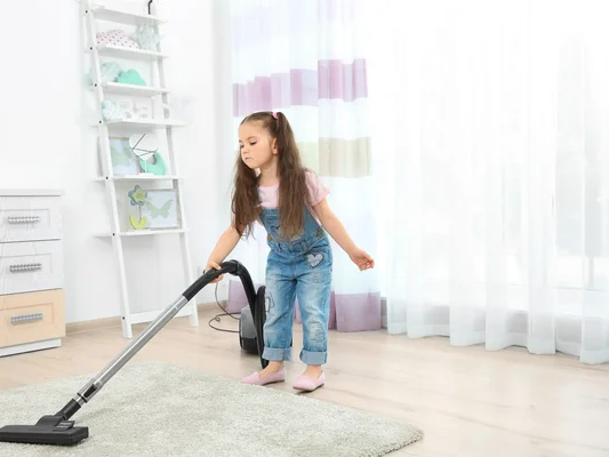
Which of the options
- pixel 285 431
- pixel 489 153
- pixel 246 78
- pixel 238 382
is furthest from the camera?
pixel 246 78

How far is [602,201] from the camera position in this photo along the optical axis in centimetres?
223

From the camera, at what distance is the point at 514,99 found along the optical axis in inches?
96.1

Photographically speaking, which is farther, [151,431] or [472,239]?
[472,239]

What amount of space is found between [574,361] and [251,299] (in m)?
1.11

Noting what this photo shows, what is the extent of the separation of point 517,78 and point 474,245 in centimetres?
64

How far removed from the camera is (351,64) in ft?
9.63

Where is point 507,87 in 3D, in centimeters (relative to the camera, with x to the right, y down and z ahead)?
(75, -52, 246)

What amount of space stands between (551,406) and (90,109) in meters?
2.39

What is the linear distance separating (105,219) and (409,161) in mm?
1487

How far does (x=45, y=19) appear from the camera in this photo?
118 inches

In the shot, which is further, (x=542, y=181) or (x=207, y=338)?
(x=207, y=338)

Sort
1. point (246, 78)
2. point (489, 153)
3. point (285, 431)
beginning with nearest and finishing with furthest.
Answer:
point (285, 431)
point (489, 153)
point (246, 78)

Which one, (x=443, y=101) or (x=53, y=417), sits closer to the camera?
(x=53, y=417)

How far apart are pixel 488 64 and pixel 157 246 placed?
1851 mm

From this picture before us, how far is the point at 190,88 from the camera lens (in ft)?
11.8

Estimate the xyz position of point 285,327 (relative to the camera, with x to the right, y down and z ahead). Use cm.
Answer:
(-6, 31, 211)

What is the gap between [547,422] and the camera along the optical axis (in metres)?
1.64

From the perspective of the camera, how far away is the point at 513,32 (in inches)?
96.2

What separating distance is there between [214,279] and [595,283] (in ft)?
4.25

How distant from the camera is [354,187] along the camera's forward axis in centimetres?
292

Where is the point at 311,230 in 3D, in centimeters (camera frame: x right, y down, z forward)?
(2, 1, 205)

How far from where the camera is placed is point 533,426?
1.60 metres
